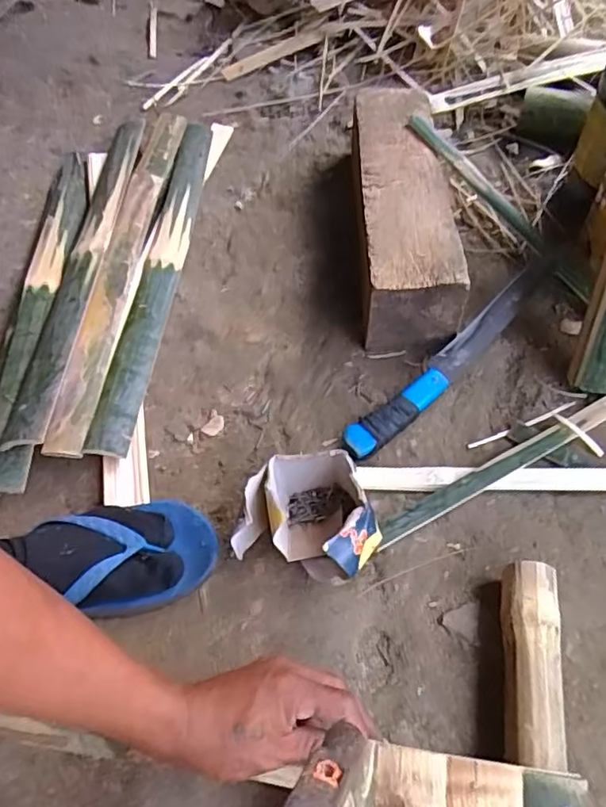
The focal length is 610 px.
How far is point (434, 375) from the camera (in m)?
0.66
